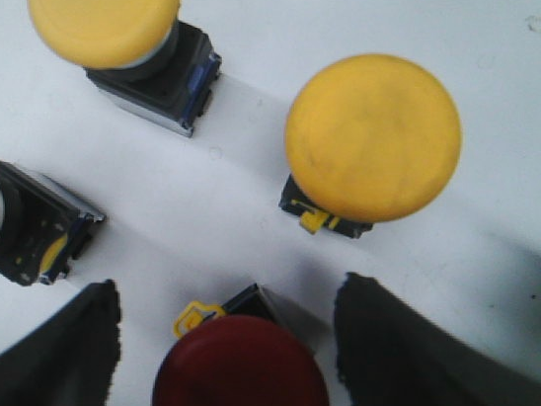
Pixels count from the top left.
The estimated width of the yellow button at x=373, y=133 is 0.037 meters.
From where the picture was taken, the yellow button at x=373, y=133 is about 0.106 meters away.
